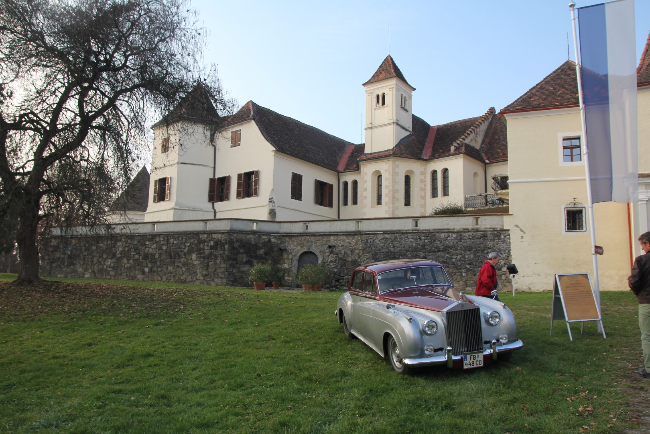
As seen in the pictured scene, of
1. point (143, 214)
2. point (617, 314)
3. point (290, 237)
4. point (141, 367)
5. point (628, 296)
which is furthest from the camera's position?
point (143, 214)

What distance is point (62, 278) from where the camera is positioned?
82.8ft

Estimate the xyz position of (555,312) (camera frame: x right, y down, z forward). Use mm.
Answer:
(4339, 1791, 8625)

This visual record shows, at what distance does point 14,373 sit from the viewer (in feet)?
23.9

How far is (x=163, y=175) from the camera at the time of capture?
3228 centimetres

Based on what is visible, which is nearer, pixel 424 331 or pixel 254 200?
pixel 424 331

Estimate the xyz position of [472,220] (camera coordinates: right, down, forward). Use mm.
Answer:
(6629, 135, 20578)

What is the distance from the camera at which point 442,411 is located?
5.36 metres

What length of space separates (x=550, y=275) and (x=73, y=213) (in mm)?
17974

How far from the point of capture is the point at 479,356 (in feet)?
21.2

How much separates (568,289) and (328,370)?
4852 millimetres

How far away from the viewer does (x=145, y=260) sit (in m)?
24.5

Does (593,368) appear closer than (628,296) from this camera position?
Yes

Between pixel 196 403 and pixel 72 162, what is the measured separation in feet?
32.2

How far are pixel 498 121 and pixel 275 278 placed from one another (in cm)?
2331

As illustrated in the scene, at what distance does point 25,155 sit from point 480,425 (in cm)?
1347

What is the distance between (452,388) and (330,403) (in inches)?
63.6

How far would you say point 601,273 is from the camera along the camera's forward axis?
18.1 meters

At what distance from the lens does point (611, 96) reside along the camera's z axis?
350 inches

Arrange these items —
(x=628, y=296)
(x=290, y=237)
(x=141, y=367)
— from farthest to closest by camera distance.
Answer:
(x=290, y=237) → (x=628, y=296) → (x=141, y=367)

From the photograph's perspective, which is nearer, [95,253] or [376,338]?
[376,338]

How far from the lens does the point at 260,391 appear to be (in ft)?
20.7

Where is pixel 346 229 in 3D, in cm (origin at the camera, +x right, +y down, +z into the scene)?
(107, 60, 2255)
